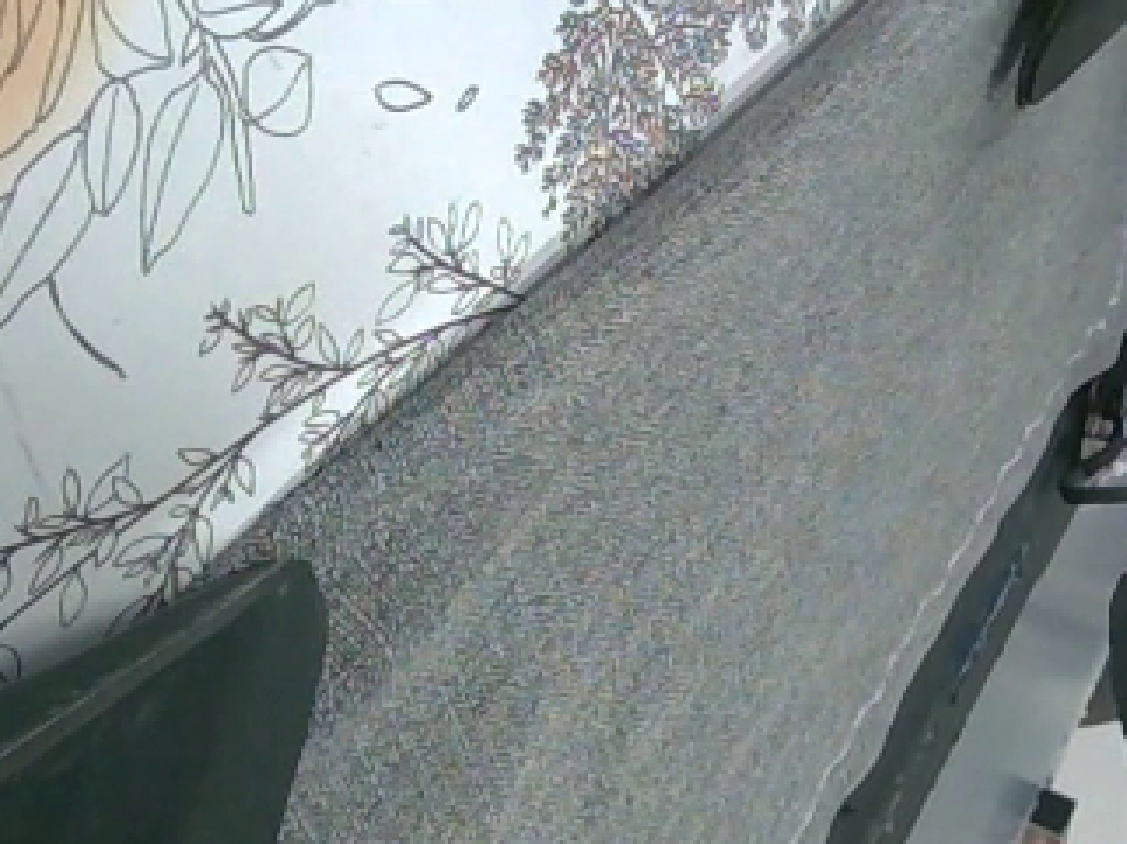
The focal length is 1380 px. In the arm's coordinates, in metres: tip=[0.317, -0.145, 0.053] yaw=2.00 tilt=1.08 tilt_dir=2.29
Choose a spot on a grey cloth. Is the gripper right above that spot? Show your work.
Grey cloth: at (649, 558)
Going straight down, the gripper lands at: (410, 483)
Error right in the image ≈ 0.054 m
Error up in the image ≈ -0.052 m
Image right, in the arm's axes = (cos(yaw), sin(yaw)) = (cos(2.00), sin(2.00)) = (-0.416, 0.909)
Image up, in the arm's axes = (-sin(yaw), cos(yaw)) = (-0.909, -0.416)
Move = error right · image right + error up · image up = 0.054 · (-0.416, 0.909) + (-0.052) · (-0.909, -0.416) = (0.025, 0.071) m
New position = tip + move = (0.317, -0.145) + (0.025, 0.071) = (0.342, -0.074) m
Length of the move = √(0.025² + 0.071²) = 0.075 m
Lined up (within 0.02 m)? 0.075 ≥ 0.02, so no
